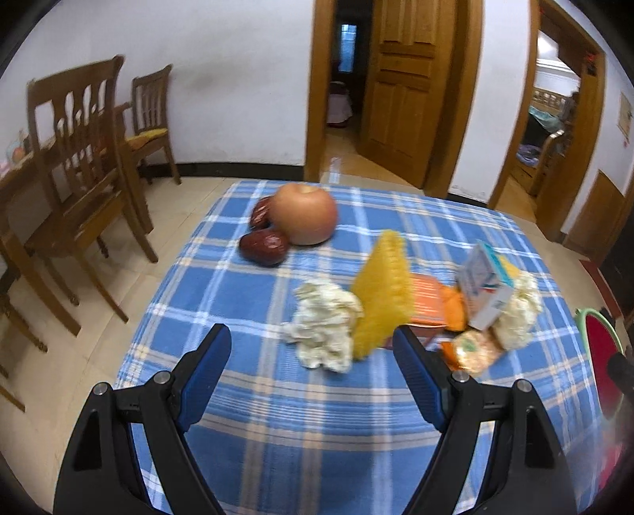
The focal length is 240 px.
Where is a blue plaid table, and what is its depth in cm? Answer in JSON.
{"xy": [277, 415], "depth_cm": 14.4}
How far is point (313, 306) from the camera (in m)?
0.151
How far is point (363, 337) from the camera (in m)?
0.156
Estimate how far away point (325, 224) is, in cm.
25.1
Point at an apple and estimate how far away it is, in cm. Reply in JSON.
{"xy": [305, 214], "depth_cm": 23.9}
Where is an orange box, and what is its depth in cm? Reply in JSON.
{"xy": [429, 307], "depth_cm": 16.4}
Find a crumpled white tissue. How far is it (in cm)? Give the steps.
Location: (323, 324)
Opposite edges: (291, 319), (352, 331)
Apparent span = √((352 − 291)² + (331 − 319)²) = 62 px
Actual span ≈ 4.3 cm
Distance = focal length × actual span / apparent span = 240 × 4.3 / 62 = 16.6 cm
